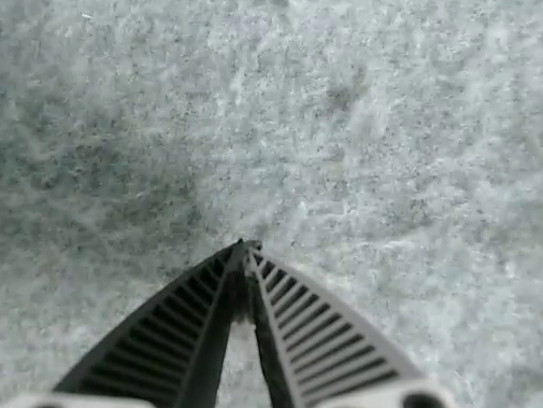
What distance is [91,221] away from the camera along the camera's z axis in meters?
0.15

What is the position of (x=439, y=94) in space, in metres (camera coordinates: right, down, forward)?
(0.053, -0.034, 0.152)

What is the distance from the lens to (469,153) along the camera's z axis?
0.15m

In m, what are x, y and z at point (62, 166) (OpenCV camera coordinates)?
(-0.065, -0.012, 0.151)

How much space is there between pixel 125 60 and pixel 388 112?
84mm

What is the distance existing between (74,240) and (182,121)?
5.0 cm

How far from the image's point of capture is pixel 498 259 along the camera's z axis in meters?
0.15

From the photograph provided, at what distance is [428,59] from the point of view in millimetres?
152

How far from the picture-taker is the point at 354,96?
15.2cm

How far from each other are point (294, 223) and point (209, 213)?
1.05 inches

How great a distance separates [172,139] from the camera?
15.1 cm

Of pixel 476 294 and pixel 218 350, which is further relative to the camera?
pixel 476 294

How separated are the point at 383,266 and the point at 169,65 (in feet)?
0.30

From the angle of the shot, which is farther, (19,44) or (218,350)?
(19,44)

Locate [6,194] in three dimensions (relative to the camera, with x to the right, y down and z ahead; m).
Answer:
(-0.083, -0.003, 0.151)

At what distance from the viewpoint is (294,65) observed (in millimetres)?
152

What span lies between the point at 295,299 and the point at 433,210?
66 millimetres

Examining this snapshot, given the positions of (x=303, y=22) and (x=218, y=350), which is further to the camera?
(x=303, y=22)

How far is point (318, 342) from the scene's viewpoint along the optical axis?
9.3 cm

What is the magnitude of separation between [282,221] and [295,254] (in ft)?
0.04

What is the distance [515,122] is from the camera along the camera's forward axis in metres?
0.15
